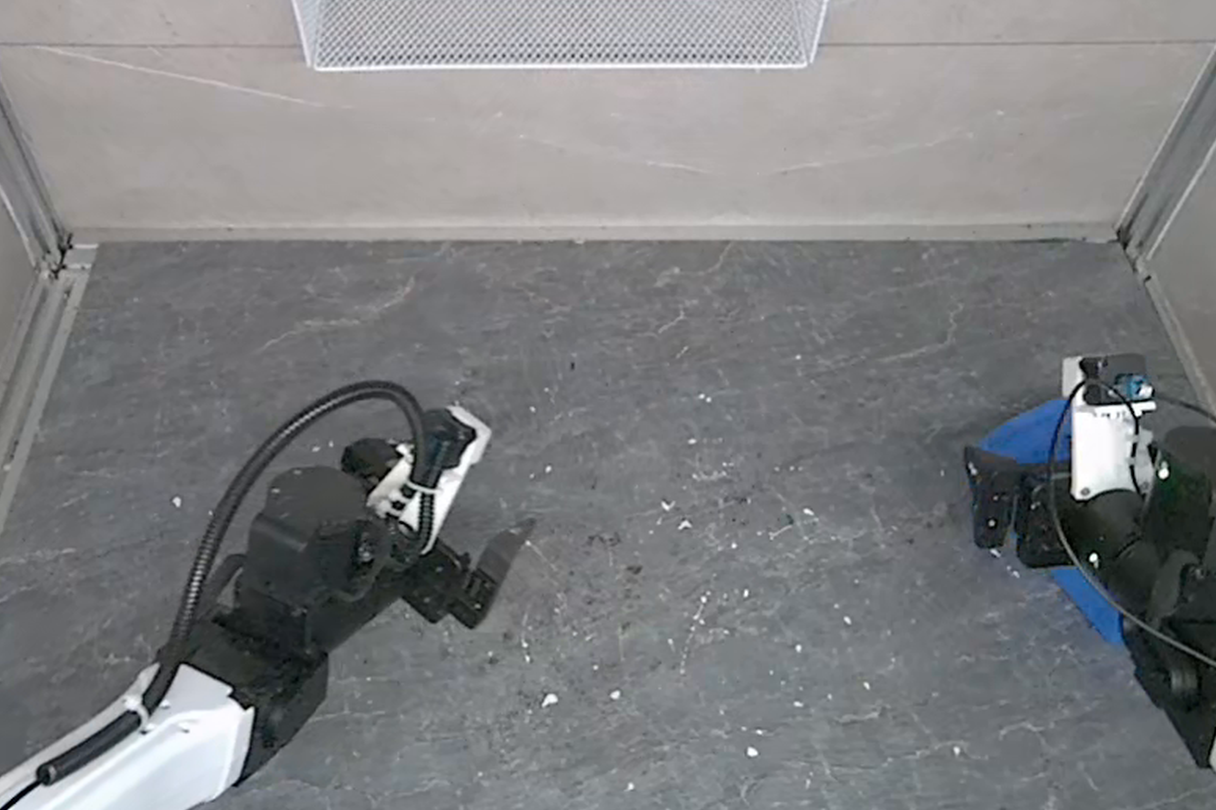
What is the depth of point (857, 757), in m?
0.879
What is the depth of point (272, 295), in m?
1.189
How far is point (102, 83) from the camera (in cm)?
112.2
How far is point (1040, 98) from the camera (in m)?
1.139
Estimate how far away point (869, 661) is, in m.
0.932
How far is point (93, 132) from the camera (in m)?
1.165
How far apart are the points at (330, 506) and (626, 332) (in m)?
0.548
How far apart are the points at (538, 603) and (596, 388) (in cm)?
23.6
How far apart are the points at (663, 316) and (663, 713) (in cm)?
41.2
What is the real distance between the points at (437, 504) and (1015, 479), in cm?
38.1
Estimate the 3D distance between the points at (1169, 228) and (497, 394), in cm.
75.9
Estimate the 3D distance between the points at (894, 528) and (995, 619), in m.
0.109
